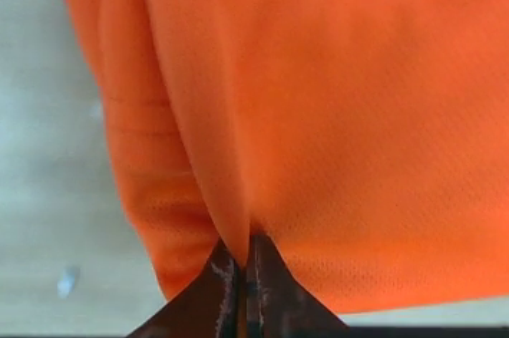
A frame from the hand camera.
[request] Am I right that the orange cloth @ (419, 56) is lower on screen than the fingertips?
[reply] No
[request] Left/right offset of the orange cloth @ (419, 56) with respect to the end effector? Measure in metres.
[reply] Right by 0.045 metres
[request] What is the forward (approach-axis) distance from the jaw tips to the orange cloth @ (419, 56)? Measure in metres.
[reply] Roughly 0.037 metres
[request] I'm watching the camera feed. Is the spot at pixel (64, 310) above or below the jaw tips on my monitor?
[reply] Below
